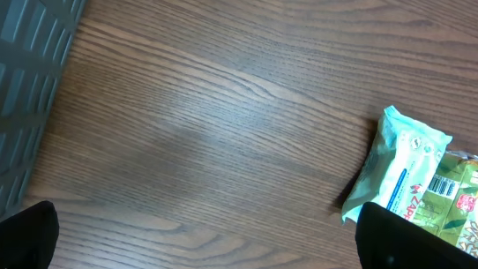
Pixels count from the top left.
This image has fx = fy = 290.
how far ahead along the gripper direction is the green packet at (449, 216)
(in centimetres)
approx. 15 centimetres
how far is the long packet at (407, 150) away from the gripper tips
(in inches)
approx. 10 inches
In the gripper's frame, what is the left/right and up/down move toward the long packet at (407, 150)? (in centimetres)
20 centimetres right, 8 centimetres down
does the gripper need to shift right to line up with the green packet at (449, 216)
yes
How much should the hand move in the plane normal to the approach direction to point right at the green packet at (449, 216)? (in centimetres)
25 centimetres right, 15 centimetres down
